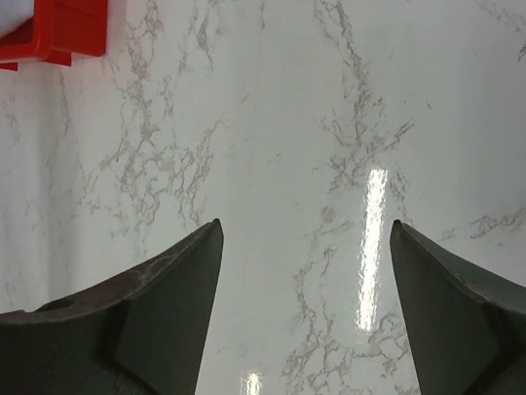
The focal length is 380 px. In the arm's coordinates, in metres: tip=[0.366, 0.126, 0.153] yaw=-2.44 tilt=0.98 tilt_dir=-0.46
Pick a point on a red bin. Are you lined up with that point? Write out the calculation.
Red bin: pixel (65, 26)
Where the gripper would land if it went straight down: (407, 208)
Gap right in the picture ≈ -0.345 m
Gap up in the picture ≈ 0.185 m
Picture right, in the arm's axes = (cos(yaw), sin(yaw)) = (cos(-2.44), sin(-2.44)) = (-0.764, -0.645)
Picture up, in the arm's axes = (-sin(yaw), cos(yaw)) = (0.645, -0.764)
Move = gap right · picture right + gap up · picture up = -0.345 · (-0.764, -0.645) + 0.185 · (0.645, -0.764) = (0.383, 0.081) m
New position = tip + move = (0.366, 0.126) + (0.383, 0.081) = (0.749, 0.207) m
Distance to move = √(0.383² + 0.081²) = 0.391 m
Lined up (within 0.02 m)? 0.391 ≥ 0.02, so no
